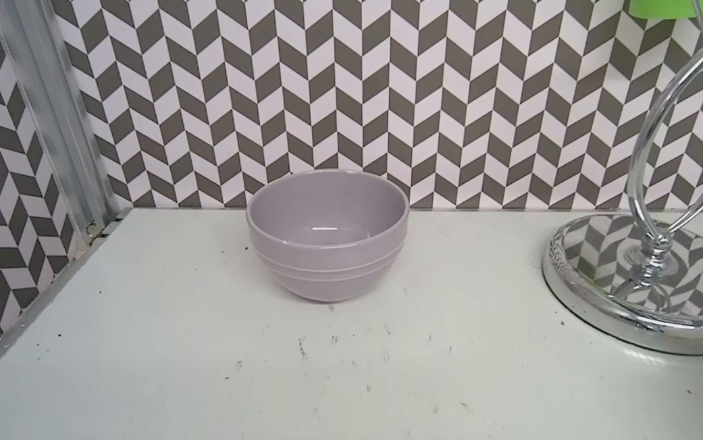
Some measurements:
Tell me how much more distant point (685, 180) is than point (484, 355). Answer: about 7.2 in
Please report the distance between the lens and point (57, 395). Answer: about 11.1 in
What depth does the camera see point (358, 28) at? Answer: about 16.9 in
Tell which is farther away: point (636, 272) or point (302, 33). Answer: point (302, 33)
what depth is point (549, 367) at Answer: about 11.6 in
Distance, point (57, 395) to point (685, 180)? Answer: about 23.5 in
